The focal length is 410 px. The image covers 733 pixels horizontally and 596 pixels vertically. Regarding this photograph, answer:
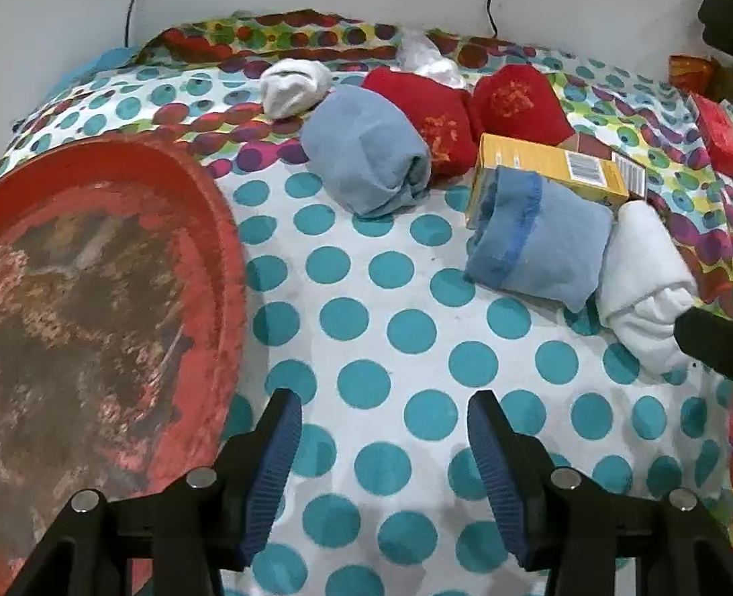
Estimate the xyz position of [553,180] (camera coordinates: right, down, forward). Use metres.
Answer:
(0.097, -0.061, 0.192)

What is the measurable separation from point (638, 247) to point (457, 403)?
11.7 cm

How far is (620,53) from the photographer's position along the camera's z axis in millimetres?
353

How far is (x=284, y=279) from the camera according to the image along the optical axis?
0.219 metres

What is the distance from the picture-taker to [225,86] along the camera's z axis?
328 mm

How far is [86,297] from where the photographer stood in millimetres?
213

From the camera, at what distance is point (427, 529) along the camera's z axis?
15.3 cm

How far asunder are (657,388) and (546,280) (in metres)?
0.092

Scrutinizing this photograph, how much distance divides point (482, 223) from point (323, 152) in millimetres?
100

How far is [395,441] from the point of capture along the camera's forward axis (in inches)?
6.86

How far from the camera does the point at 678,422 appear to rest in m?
0.168

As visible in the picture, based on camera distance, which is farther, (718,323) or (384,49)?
(384,49)

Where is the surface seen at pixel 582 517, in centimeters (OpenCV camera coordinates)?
(4.0, 4.2, 6.2)

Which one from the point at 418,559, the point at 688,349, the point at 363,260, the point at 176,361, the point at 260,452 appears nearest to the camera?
the point at 260,452

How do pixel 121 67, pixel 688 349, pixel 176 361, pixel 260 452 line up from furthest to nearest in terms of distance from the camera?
pixel 121 67 > pixel 176 361 > pixel 688 349 > pixel 260 452

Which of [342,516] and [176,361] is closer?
[342,516]

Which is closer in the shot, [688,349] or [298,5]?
[688,349]

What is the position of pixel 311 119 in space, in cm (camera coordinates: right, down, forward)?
(-3.4, -10.8, 23.3)

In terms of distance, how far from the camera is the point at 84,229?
9.54 inches

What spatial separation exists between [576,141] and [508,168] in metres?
0.087

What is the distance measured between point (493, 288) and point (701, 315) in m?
0.116

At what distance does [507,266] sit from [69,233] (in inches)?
11.47

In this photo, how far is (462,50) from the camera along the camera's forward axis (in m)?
0.347
